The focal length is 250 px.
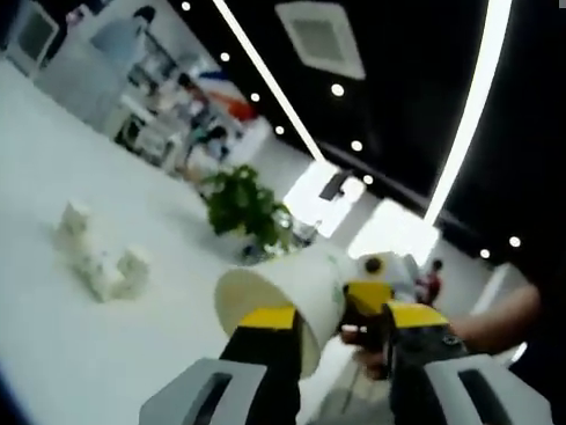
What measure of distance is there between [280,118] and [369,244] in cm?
385.5

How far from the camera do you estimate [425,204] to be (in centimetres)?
424.5

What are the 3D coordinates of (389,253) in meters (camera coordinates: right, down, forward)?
(0.123, 0.049, 0.266)

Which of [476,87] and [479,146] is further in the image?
[479,146]

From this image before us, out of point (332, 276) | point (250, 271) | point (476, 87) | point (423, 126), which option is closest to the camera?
point (250, 271)

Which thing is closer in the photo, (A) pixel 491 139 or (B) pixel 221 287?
(B) pixel 221 287

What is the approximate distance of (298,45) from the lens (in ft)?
7.725

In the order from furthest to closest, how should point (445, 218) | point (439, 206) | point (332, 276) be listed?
point (445, 218) → point (439, 206) → point (332, 276)

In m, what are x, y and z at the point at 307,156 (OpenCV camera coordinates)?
(0.598, -1.402, 6.113)

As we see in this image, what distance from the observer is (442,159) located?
2.855 meters

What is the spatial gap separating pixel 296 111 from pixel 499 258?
5521mm

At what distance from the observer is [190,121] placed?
464.4 cm

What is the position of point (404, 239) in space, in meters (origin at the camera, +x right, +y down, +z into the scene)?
(2.588, 0.604, 4.822)

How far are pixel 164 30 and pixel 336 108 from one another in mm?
3753

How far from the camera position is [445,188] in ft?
9.829

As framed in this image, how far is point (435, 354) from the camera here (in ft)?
0.183

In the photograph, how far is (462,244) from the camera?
426.9 cm

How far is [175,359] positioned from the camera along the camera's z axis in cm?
29.4

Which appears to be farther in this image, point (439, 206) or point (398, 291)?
point (439, 206)

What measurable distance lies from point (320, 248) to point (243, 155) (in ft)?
21.383

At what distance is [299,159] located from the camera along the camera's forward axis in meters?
6.137

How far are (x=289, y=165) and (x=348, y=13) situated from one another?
180.33 inches

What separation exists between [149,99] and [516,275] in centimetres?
829.0
